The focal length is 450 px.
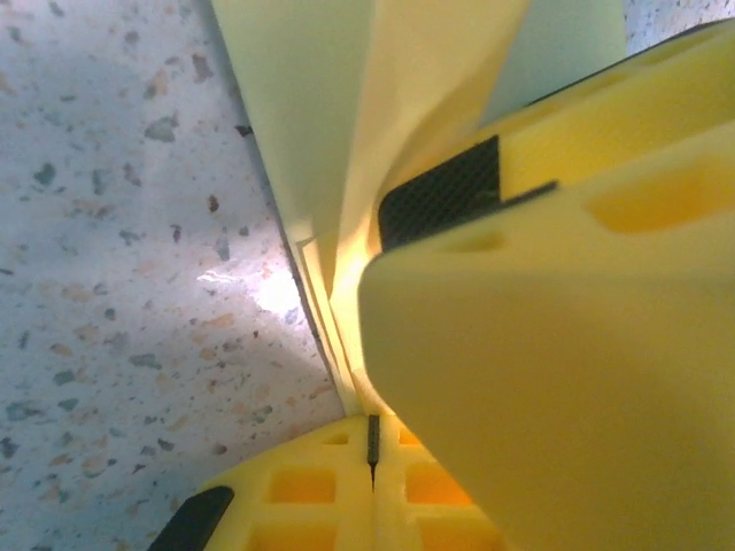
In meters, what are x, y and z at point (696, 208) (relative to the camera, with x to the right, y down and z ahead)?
(0.026, -0.005, 0.035)

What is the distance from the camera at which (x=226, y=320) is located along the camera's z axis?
0.071 m

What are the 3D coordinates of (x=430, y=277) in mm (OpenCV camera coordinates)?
(5, 0, 36)

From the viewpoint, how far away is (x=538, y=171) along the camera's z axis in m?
0.068

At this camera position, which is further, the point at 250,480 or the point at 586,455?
the point at 250,480

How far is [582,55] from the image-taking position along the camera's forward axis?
0.360 feet

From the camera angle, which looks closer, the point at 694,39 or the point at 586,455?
the point at 586,455

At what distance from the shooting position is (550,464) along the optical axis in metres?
0.033

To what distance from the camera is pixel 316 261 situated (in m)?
0.076

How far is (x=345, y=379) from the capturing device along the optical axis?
86mm

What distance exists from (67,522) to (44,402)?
0.064ft

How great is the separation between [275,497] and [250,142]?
0.174ft

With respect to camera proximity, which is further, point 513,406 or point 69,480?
point 69,480

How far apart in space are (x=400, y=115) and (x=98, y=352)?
6.0cm

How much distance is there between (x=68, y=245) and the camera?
0.056 metres

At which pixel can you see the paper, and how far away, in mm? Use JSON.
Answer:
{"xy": [329, 125], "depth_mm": 72}

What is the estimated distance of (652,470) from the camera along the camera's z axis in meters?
0.027
